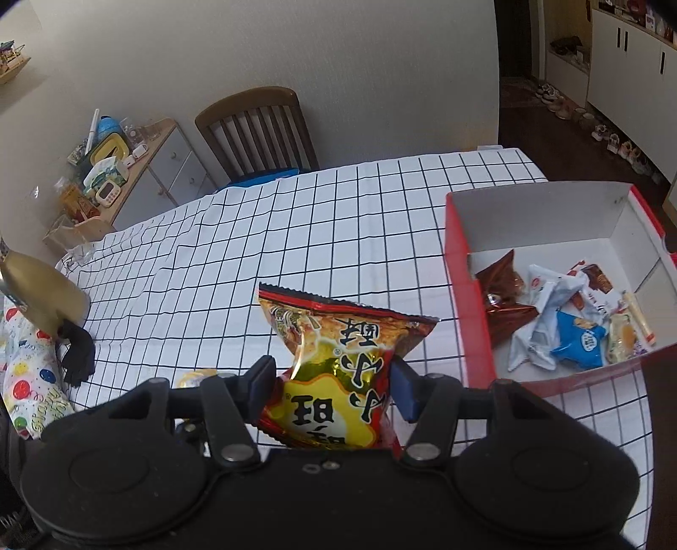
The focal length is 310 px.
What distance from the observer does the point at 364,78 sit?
0.943 m

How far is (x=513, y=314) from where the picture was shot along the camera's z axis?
0.272 meters

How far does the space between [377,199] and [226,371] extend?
340 mm

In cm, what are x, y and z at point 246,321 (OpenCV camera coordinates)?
(-11.8, 4.5, 42.0)

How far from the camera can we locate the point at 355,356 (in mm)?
123

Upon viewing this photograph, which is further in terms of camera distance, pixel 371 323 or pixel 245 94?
pixel 245 94

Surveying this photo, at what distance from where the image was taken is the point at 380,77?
93.8 centimetres

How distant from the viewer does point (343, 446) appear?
4.35 inches

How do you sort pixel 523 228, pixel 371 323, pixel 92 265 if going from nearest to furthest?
pixel 371 323, pixel 523 228, pixel 92 265

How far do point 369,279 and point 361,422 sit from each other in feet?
0.983

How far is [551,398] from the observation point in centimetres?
25.8

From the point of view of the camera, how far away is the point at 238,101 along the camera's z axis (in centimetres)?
95.8

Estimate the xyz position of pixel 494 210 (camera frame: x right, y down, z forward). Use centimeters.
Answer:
(18.7, -9.0, 31.9)

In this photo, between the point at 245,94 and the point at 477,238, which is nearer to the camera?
the point at 477,238

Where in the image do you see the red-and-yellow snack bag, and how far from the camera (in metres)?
(339, 364), 0.122 metres

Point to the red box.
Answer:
(459,271)

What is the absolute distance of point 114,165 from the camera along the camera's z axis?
2.530ft

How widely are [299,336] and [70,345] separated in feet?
2.251

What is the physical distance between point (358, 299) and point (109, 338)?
1.530 feet
